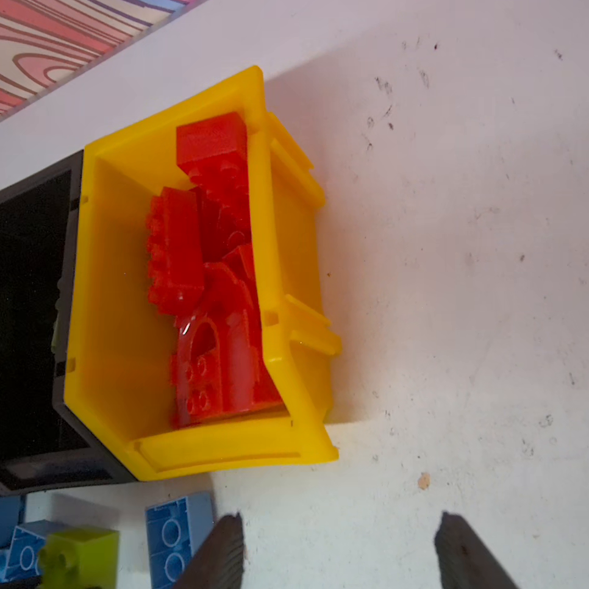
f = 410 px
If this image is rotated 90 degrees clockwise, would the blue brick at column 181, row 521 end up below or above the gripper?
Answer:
above
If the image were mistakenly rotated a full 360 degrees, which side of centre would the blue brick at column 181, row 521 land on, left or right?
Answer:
left
